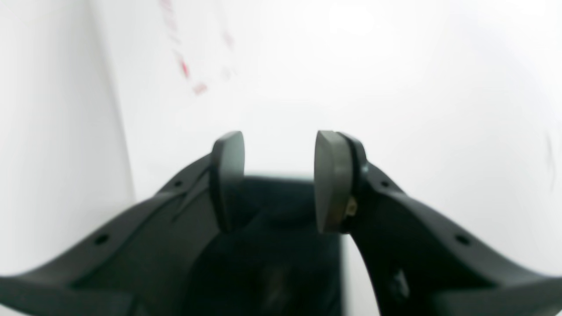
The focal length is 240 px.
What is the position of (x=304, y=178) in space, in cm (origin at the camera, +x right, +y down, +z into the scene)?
(1.6, 1.6, 20.7)

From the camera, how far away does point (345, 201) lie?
8.7cm

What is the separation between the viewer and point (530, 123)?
6.39 inches

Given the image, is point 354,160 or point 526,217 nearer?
point 354,160

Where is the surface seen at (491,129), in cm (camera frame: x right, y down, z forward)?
(15.0, -2.2, 17.1)

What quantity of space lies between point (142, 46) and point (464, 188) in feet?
1.452

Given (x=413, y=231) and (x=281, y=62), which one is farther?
(x=281, y=62)

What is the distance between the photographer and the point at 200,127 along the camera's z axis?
291 millimetres

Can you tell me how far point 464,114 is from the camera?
0.585ft

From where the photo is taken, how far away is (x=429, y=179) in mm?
186

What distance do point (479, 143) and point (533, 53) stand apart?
68mm

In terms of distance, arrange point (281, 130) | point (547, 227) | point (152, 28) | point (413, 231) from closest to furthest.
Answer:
1. point (413, 231)
2. point (547, 227)
3. point (281, 130)
4. point (152, 28)

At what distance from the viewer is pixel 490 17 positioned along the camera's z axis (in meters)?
0.169

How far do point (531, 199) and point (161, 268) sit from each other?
22.4cm

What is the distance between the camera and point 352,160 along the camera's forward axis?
8.6 cm

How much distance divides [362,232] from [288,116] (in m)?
0.166

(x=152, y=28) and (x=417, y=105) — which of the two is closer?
(x=417, y=105)

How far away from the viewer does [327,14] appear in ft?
0.736

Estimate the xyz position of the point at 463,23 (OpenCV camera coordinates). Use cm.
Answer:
(13.3, -10.2, 17.6)

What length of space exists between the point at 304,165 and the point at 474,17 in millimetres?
171

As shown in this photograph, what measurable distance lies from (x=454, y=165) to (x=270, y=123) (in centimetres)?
16.3

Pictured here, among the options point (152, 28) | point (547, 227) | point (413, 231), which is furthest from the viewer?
point (152, 28)

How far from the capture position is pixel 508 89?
0.165 meters
